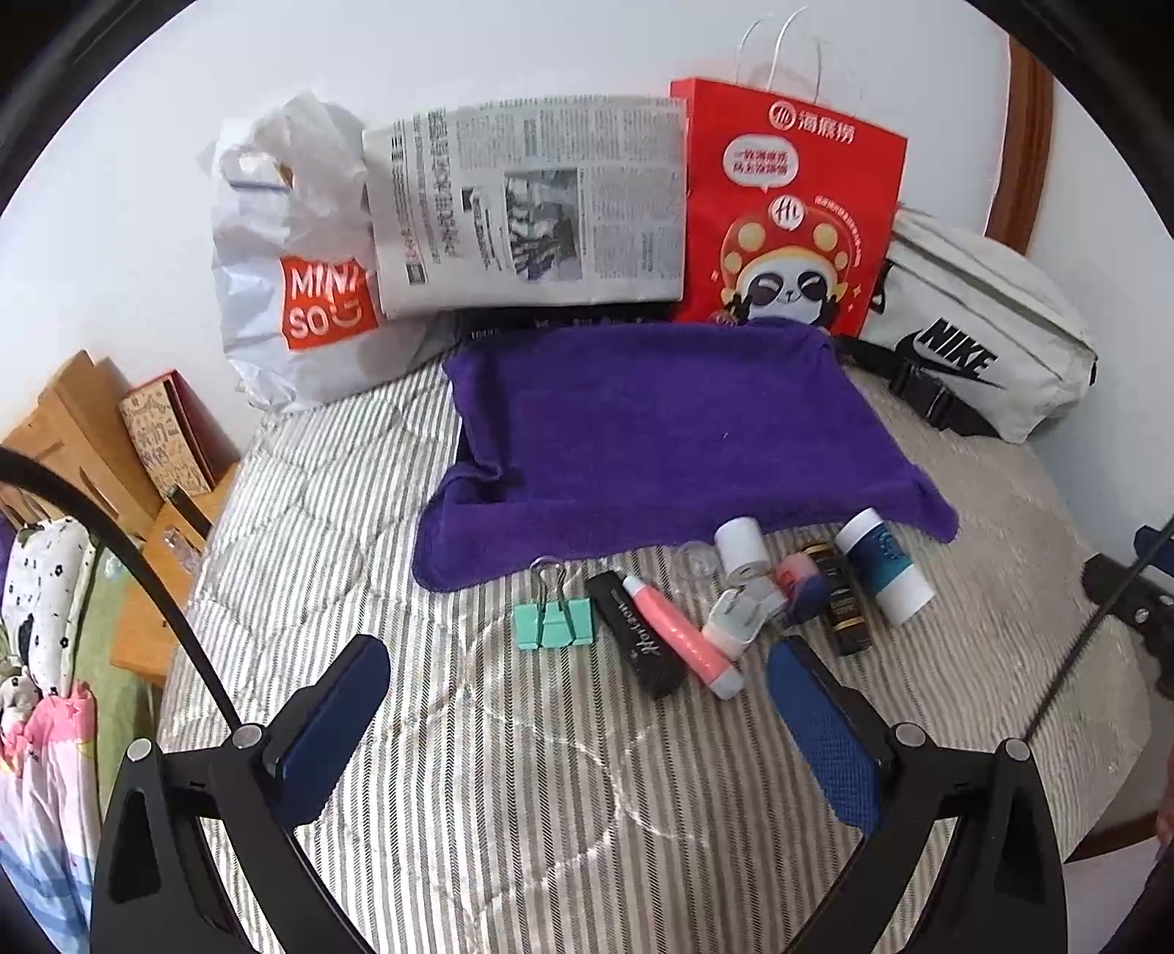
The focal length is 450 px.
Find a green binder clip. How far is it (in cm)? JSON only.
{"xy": [544, 624], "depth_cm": 24.2}
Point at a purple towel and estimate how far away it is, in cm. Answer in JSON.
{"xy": [601, 442], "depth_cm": 33.5}
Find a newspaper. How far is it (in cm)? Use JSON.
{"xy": [523, 200], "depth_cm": 30.9}
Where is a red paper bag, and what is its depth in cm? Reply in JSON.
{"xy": [792, 183], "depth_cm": 29.6}
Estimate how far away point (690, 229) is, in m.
0.337
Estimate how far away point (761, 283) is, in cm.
37.2
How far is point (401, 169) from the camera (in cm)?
27.1
